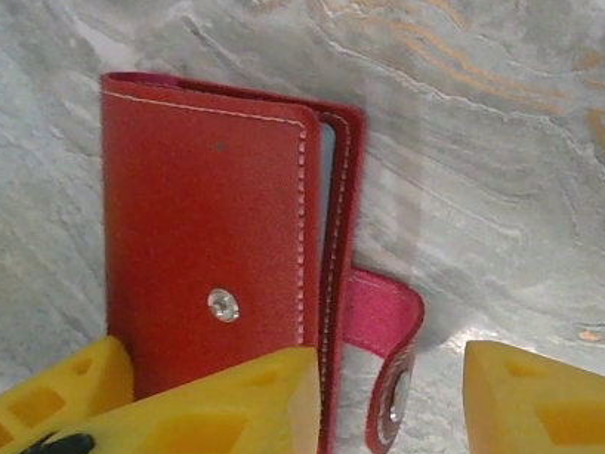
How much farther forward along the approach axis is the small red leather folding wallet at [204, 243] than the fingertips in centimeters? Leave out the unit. 4.6
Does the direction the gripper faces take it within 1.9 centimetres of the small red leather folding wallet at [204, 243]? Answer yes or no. no
